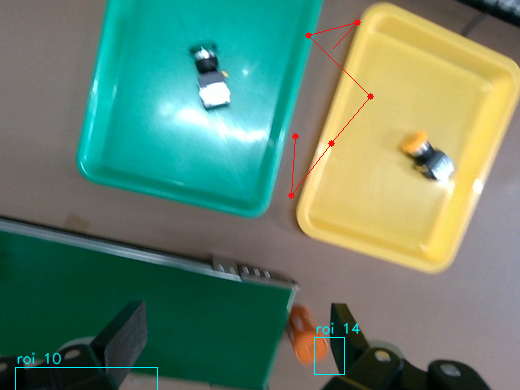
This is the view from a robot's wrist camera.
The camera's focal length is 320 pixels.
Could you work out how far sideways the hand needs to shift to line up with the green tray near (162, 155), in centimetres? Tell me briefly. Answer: Around 12.1 cm to the left.
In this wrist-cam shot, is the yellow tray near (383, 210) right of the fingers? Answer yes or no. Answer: yes
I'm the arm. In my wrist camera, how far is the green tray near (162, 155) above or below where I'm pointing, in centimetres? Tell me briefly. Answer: Approximately 8.4 cm up.
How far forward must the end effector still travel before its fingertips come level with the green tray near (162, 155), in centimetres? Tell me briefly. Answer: Roughly 27.6 cm ahead of the tips.
